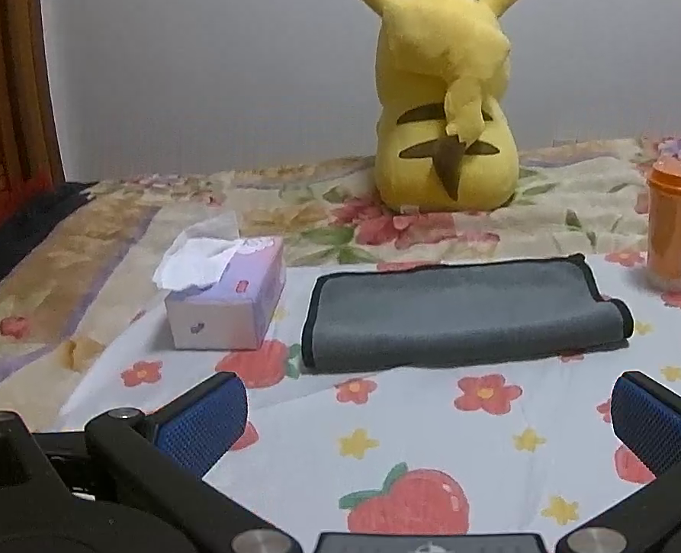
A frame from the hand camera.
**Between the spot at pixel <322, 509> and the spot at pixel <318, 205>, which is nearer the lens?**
The spot at pixel <322, 509>.

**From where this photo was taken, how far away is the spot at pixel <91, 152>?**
196.4 cm.

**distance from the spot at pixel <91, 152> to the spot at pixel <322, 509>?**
196.1 cm.

